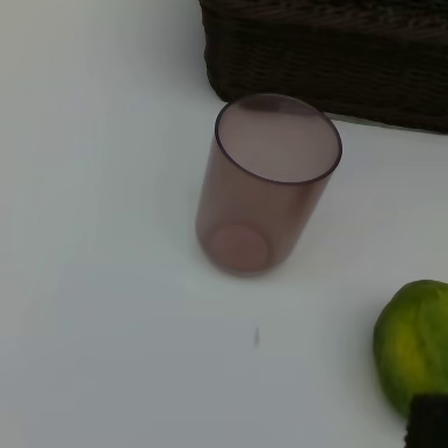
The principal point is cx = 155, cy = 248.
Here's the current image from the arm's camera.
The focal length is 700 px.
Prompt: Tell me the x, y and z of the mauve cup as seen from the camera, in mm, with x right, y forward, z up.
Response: (70, 405, 57)

